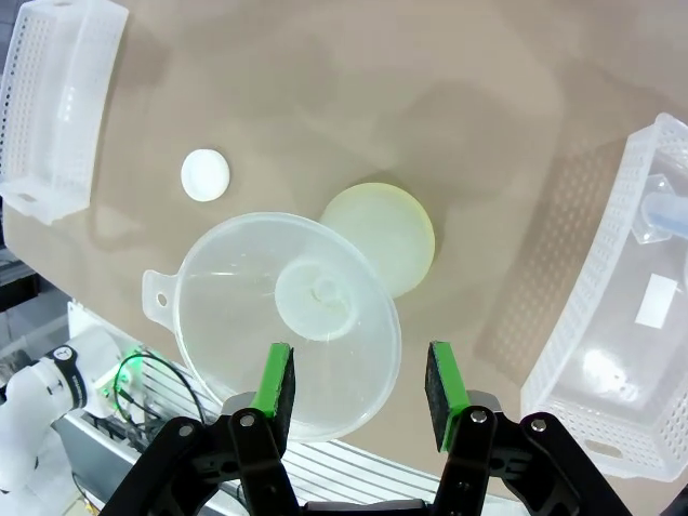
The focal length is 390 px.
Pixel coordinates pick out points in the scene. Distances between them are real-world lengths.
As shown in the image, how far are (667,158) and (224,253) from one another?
368 mm

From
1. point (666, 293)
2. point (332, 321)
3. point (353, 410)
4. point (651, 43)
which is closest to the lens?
point (353, 410)

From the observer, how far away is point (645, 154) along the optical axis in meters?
0.222

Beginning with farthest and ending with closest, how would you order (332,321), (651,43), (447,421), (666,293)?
(666,293) > (651,43) > (332,321) > (447,421)

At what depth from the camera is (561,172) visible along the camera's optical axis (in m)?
0.295

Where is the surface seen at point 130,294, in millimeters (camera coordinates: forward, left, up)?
(458, 279, -47)

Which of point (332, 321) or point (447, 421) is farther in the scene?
point (332, 321)

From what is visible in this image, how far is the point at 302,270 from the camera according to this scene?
194 mm

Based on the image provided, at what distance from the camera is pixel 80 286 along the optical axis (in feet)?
1.607

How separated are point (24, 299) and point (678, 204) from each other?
270.3 cm

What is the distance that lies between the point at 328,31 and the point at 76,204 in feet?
1.223

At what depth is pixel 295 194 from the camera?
365 mm

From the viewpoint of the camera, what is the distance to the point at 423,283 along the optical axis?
0.352m

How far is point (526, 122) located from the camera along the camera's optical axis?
0.295 meters

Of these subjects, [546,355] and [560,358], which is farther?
[546,355]

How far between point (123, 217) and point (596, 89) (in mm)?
528

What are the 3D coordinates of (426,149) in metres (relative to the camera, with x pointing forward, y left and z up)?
(0.324, -0.071, 0.093)

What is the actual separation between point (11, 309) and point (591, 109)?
10.016 feet

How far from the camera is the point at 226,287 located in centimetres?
17.4

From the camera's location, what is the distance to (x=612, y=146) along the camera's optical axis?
276 mm

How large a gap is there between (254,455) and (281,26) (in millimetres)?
367

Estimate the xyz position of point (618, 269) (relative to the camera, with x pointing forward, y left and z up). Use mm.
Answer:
(297, -251, -10)

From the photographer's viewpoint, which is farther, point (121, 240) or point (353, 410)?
point (121, 240)
